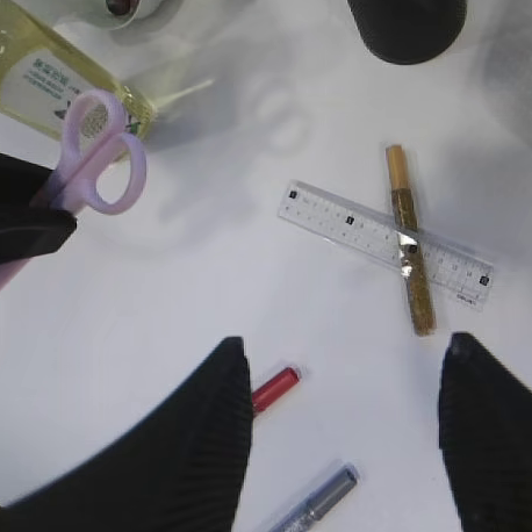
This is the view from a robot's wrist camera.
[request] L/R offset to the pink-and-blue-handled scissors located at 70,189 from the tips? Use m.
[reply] Looks like 0.119 m to the left.
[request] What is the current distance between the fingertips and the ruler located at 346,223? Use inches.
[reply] Close to 10.9 in.
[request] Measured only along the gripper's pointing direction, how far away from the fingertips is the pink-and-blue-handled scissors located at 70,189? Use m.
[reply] The pink-and-blue-handled scissors located at 70,189 is 0.145 m ahead.
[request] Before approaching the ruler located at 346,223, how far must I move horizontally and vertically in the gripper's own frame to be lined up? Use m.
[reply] The gripper should go 0.008 m to the right and 0.086 m down.
